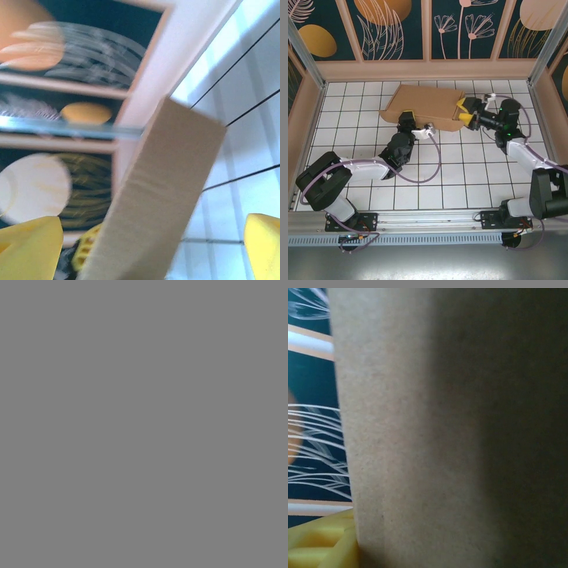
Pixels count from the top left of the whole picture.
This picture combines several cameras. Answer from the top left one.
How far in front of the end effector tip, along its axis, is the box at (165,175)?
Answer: 6 centimetres
